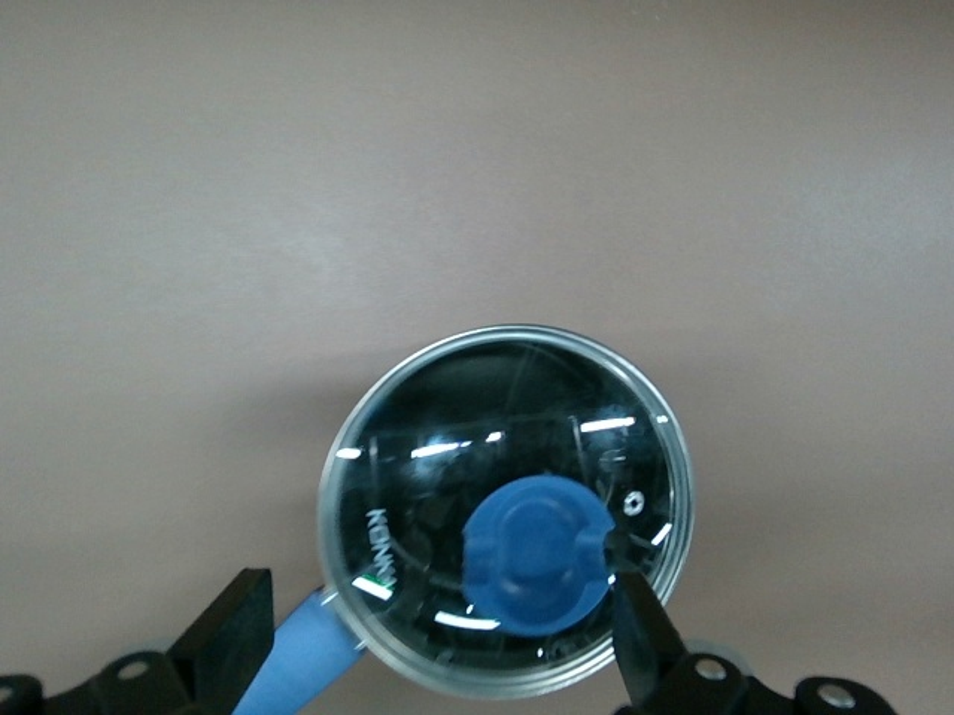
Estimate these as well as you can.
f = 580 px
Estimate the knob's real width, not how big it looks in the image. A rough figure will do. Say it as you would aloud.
Five centimetres.
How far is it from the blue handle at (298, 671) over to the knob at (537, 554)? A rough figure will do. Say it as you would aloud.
Thirteen centimetres.
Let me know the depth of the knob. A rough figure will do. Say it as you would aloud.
Twenty-one centimetres.
